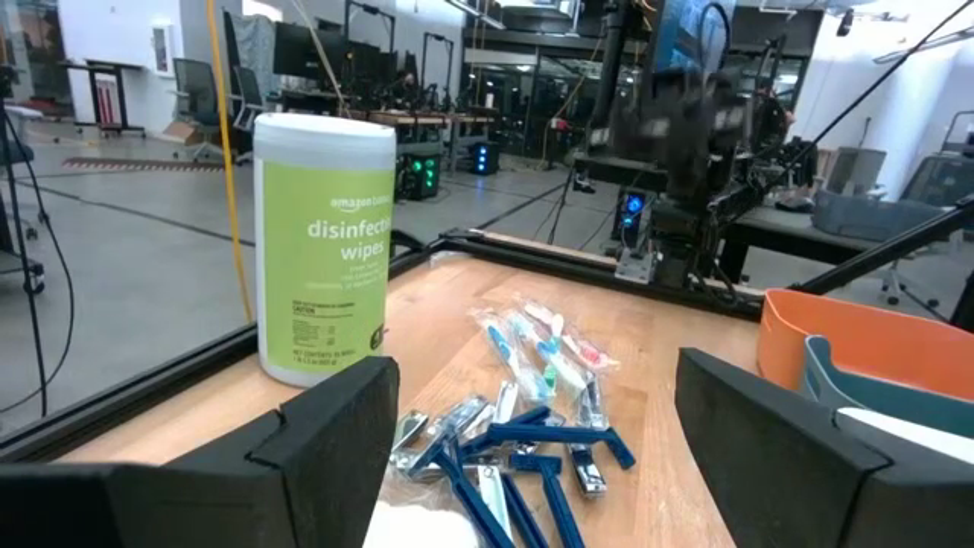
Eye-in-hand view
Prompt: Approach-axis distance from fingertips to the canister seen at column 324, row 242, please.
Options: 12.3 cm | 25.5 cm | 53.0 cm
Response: 25.5 cm

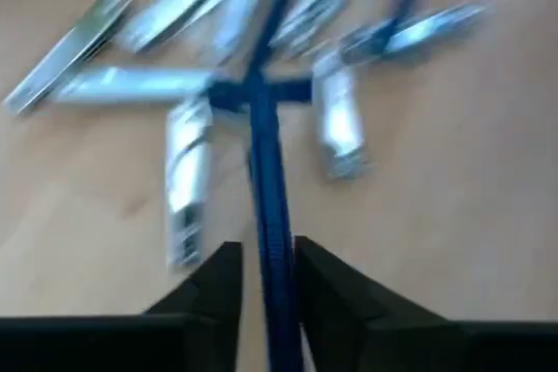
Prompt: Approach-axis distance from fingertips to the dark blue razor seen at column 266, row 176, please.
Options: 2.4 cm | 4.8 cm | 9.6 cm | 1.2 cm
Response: 1.2 cm

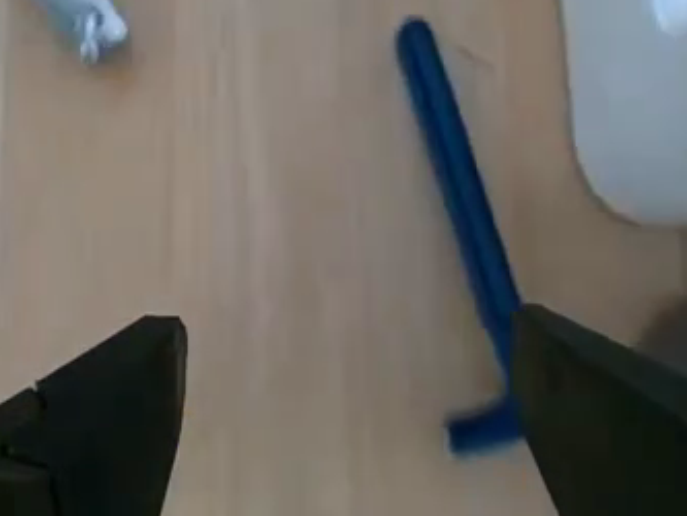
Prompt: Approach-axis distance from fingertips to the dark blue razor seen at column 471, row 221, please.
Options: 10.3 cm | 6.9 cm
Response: 6.9 cm

